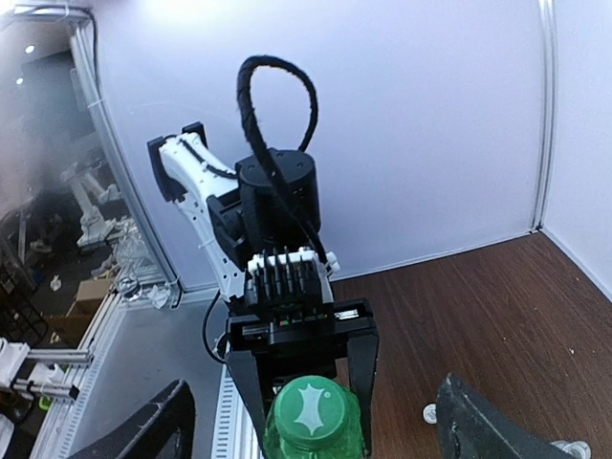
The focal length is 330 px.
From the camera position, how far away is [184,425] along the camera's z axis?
0.270ft

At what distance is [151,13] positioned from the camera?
18.72 inches

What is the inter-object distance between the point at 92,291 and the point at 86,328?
234mm

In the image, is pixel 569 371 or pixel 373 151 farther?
pixel 373 151

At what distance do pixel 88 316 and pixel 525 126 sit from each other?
6.297 feet

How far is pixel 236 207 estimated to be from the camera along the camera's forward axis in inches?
12.61

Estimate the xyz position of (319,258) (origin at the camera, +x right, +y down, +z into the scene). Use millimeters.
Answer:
(5, 16, 169)

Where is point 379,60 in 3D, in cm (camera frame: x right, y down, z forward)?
(13.3, -32.4, 56.5)

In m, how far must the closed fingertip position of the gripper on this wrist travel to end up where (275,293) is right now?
0.066

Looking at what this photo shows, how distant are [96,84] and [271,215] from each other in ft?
1.934

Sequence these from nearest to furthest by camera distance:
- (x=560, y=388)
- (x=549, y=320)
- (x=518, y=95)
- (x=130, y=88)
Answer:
(x=560, y=388) → (x=549, y=320) → (x=130, y=88) → (x=518, y=95)

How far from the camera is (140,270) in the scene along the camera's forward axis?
2.860 feet

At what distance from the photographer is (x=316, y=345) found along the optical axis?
19.4cm

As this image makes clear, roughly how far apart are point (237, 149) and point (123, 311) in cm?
55.7

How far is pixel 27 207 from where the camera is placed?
2.513 metres

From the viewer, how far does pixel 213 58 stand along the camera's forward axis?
540mm

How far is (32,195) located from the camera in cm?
248.3

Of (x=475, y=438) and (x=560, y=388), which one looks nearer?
(x=475, y=438)

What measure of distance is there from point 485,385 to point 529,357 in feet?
0.347

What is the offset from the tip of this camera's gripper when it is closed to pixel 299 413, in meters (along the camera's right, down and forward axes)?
(-0.006, 0.015, 0.016)

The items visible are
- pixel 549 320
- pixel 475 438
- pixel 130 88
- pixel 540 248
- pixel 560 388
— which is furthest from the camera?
pixel 540 248

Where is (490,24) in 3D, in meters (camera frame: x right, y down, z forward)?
(0.384, -0.435, 0.527)

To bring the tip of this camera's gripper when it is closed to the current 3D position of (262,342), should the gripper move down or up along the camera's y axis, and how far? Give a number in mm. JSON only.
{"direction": "down", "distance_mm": 20}

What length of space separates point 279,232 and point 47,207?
12.128 feet

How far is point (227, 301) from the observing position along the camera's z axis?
549 millimetres

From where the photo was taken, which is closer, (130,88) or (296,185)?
(296,185)

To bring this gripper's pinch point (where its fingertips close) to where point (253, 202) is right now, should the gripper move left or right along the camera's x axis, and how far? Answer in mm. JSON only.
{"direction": "left", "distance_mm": 42}
